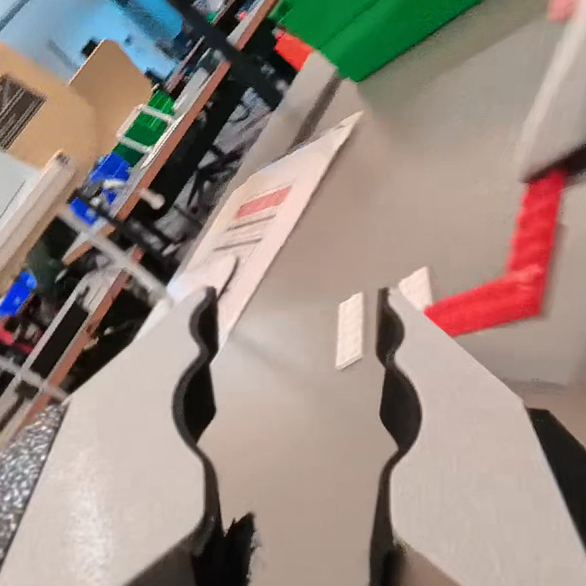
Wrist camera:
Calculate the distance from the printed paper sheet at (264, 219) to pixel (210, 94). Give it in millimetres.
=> They're about 1607 millimeters apart.
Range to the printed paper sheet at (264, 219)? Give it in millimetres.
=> Depth: 529 millimeters.
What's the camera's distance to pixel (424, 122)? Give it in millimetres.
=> I'd estimate 391 millimeters.
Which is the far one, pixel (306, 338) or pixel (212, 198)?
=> The more distant is pixel (212, 198).
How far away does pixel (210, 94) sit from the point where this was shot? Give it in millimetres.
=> Roughly 1991 millimeters from the viewpoint.
